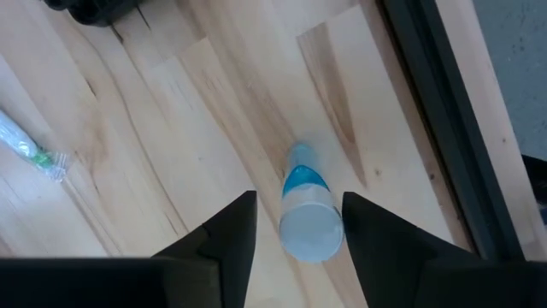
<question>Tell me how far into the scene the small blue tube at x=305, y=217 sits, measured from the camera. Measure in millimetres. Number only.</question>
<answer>97</answer>
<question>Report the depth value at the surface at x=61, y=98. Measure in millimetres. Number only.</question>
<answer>189</answer>
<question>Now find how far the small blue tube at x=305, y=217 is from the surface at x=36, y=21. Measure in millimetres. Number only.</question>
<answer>214</answer>
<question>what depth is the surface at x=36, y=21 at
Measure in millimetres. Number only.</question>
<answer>179</answer>
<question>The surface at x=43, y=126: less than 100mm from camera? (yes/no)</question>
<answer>No.</answer>
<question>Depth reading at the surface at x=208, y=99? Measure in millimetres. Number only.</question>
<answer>180</answer>
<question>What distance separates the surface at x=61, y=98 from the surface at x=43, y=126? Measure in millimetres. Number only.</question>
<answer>26</answer>
